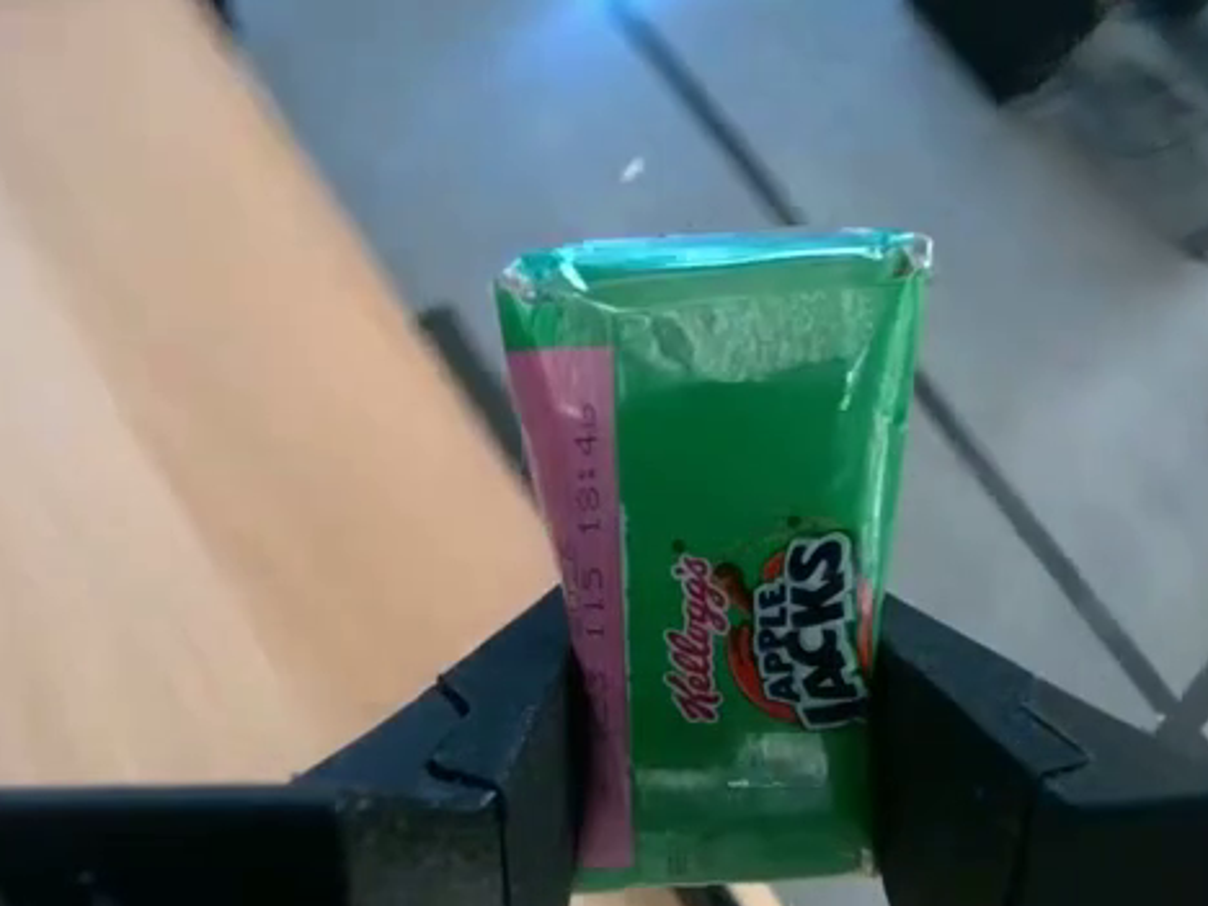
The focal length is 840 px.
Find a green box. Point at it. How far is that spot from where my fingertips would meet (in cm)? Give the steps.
Where the fingertips would meet: at (723, 608), depth ≈ 10.9 cm
Green box: at (721, 540), depth ≈ 7.9 cm
Forward = object depth - fingertip depth = 7.9 - 10.9 = -3.0 cm
Right of the fingertips ≈ -0.3 cm
Down from the fingertips ≈ -1.1 cm
Total distance = sqrt(forward^2 + right^2 + down^2) = sqrt((-3.0)^2 + (-0.3)^2 + (-1.1)^2) = 3.2 cm
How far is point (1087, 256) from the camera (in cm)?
229.1
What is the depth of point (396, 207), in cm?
157.8
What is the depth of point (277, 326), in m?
0.31
